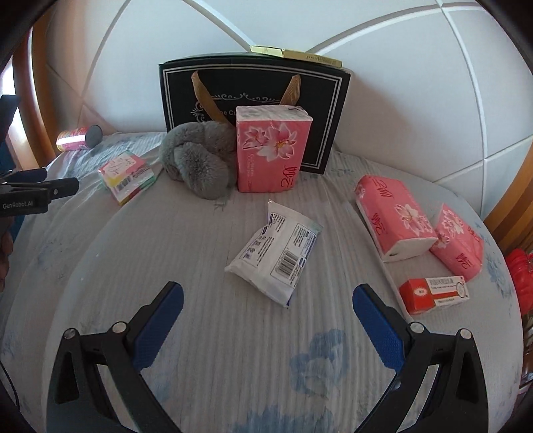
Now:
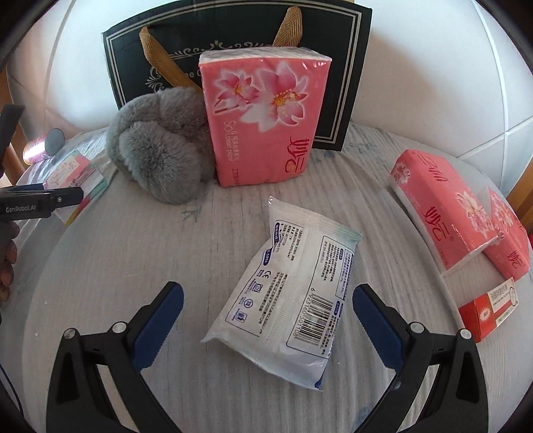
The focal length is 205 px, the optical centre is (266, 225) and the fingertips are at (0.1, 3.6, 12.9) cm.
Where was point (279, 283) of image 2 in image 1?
[269, 242]
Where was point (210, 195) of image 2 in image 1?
[232, 195]
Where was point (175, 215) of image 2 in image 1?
[209, 206]
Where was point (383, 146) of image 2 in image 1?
[359, 171]
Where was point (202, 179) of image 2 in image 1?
[228, 185]
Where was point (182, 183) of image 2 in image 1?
[216, 186]
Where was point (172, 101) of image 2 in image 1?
[213, 132]
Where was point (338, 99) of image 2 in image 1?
[322, 139]
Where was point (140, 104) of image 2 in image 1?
[190, 129]
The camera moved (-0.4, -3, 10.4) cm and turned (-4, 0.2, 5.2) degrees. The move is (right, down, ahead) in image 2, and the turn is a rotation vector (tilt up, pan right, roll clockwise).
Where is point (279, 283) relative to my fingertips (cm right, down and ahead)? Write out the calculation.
Match in image 1: (269, 242)
Lens distortion: small
With the camera's turn undone = (269, 242) rotated by (4, -0.2, -5.2) degrees = (269, 227)
Shift in y = 227 - 283 = -56 px
Pixels from centre = 227 - 225 = 2 px
Depth = (focal length · move down - pixels from centre · move ahead) / shift = (205 · (-3) - 2 · 10.4) / (-56) = (-615 - 20.8) / (-56) = -635.8 / (-56) = 11.4 cm
Right of the camera = (x - centre x) · depth / focal length = (279 - 266) · 11.4 / 205 = 0.7 cm
Down from the camera = (y - centre y) · depth / focal length = (283 - 225) · 11.4 / 205 = 3.2 cm
From the fingertips = (right, down, depth) - fingertips = (0.7, 3.2, 11.4) - (0.1, 3.6, 12.9) = (0.6, -0.4, -1.5) cm
Is that point where the fingertips would close? yes
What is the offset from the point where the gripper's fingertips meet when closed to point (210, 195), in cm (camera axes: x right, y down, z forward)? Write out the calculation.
Match in image 1: (232, 195)
Lens distortion: small
With the camera's turn undone = (232, 195) rotated by (4, -0.2, -5.2) degrees = (228, 184)
Shift in x = 228 - 210 = 18 px
Pixels from centre = 228 - 266 = -38 px
Depth = (focal length · move right - pixels from centre · move ahead) / shift = (205 · (-0.4) - (-38) · 10.4) / 18 = (-82 - (-395.2)) / 18 = 313.2 / 18 = 17.4 cm
Right of the camera ≈ -4.9 cm
Down from the camera ≈ -2.7 cm
From the fingertips = (right, down, depth) - fingertips = (-4.9, -2.7, 17.4) - (0.1, 3.6, 12.9) = (-5.0, -6.3, 4.5) cm
Is that point where the fingertips would close? no
